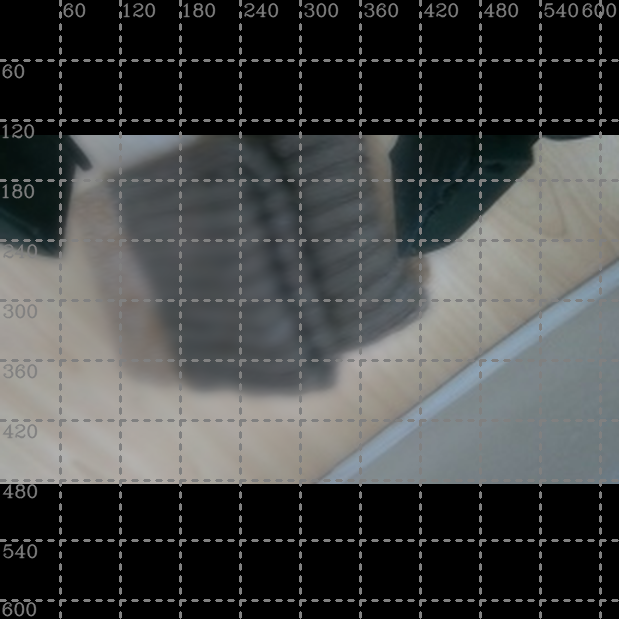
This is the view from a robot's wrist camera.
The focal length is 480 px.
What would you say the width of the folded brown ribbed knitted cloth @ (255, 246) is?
I'd put it at 8.2 cm.
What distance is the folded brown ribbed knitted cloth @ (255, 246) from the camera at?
It's 14.0 cm away.
